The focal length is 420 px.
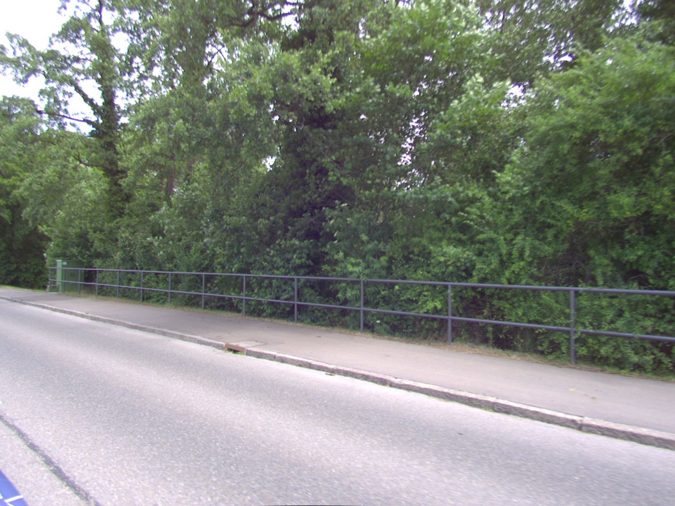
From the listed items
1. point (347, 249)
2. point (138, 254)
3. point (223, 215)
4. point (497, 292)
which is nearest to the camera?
point (497, 292)

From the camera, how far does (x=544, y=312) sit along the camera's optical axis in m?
7.12

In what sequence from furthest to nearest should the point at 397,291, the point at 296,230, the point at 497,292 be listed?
the point at 296,230
the point at 397,291
the point at 497,292

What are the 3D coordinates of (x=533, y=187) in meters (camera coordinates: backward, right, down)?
(-7.02, 3.16, -1.04)

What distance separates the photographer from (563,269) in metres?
8.54

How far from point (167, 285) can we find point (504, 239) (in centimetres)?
1194

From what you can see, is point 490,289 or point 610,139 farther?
point 490,289

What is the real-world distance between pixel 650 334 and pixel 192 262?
12.1 m

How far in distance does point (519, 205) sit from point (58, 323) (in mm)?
11341

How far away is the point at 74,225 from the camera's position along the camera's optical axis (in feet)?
73.6

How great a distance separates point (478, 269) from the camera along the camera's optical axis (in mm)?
7739

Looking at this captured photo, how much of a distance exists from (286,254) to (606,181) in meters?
7.27

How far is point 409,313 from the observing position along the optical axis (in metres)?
8.16

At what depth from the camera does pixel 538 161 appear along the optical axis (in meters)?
7.13

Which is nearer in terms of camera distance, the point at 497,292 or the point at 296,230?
the point at 497,292

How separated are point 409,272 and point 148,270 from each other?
11216 millimetres

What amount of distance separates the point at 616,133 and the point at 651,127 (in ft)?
1.28

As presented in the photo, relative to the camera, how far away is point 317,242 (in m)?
10.8

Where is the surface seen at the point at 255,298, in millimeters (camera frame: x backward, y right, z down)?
(-11590, -2286, 1226)

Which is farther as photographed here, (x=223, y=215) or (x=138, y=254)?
(x=138, y=254)

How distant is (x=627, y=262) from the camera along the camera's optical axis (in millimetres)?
7070

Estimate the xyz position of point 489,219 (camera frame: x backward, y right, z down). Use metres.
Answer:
(-7.82, 2.75, -0.59)

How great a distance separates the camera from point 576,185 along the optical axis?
7136 mm
